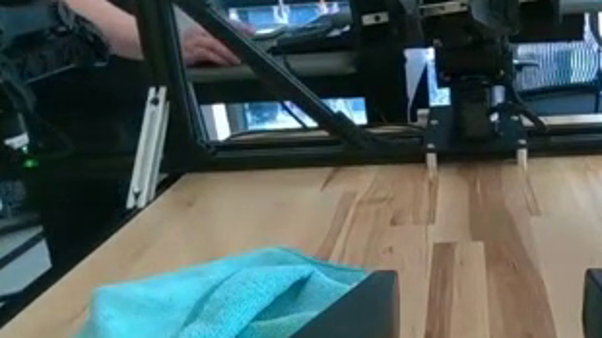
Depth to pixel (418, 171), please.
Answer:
Pixel (418, 171) sits about 0.734 m away.
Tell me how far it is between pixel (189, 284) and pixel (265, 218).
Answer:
Around 0.195 m, point to point.
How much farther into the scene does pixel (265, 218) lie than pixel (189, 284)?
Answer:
Roughly 0.188 m farther from the camera.
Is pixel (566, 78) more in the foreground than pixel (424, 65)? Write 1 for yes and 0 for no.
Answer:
0
